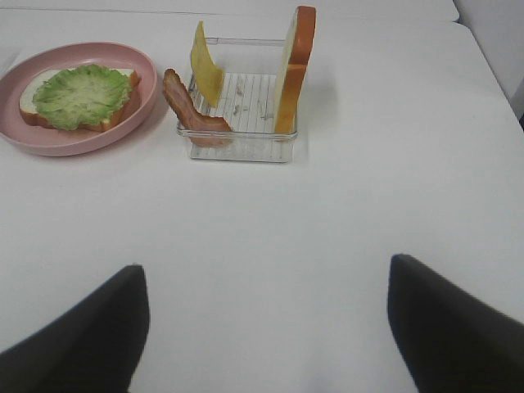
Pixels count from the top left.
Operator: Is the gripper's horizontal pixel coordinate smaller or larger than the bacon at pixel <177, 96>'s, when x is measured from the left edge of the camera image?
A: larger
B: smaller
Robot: A
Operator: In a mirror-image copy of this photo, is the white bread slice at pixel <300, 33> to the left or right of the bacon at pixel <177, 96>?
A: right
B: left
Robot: B
